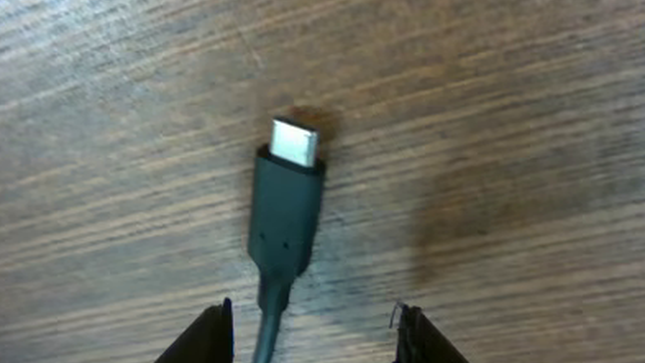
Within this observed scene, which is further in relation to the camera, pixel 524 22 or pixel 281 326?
pixel 281 326

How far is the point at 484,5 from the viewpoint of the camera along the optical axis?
0.080 m

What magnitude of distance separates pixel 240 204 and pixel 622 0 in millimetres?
73

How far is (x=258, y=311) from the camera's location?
0.118 meters

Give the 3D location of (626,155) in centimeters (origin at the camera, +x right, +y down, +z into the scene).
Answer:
(5.1, -0.5, 9.0)

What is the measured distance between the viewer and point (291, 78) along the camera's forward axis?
0.294 ft

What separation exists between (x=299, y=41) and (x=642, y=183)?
64 millimetres

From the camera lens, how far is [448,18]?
8.2 centimetres

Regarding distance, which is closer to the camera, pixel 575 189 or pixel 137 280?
pixel 575 189

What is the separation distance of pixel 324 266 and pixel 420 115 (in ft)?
0.124

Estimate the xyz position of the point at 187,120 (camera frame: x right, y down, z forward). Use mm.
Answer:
(-24, -11, 96)

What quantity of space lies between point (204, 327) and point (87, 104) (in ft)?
0.152

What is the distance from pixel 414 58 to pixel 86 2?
56 mm

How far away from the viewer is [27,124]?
0.100 meters

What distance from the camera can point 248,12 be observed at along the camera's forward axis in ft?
0.277

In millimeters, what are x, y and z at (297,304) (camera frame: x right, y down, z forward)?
(-5, 26, 115)

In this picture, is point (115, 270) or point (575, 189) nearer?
point (575, 189)

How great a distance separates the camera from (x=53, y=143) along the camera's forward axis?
10.2 cm

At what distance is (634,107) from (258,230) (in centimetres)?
6.7

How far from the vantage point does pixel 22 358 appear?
0.135 meters

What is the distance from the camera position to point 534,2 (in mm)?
79
